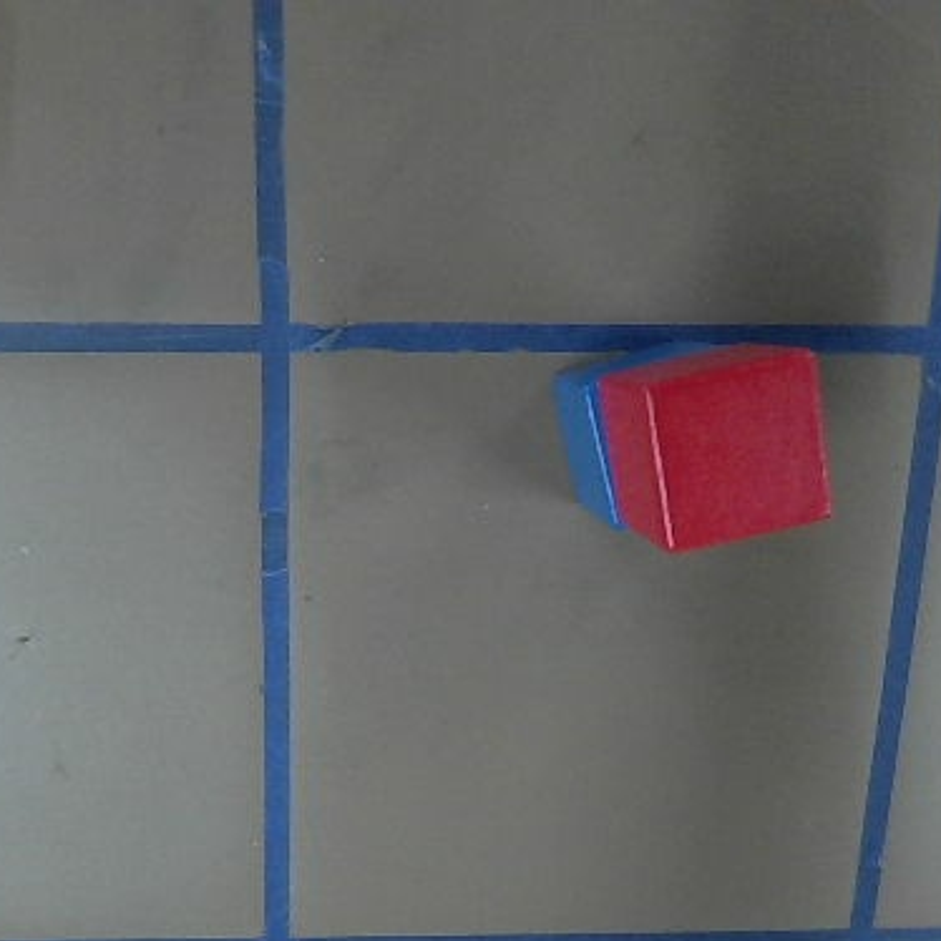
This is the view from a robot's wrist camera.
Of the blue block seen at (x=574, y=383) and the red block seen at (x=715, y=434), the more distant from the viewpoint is the blue block.
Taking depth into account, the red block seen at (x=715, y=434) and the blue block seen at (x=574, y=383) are 6.7cm apart.
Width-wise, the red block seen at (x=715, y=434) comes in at 6.0cm.
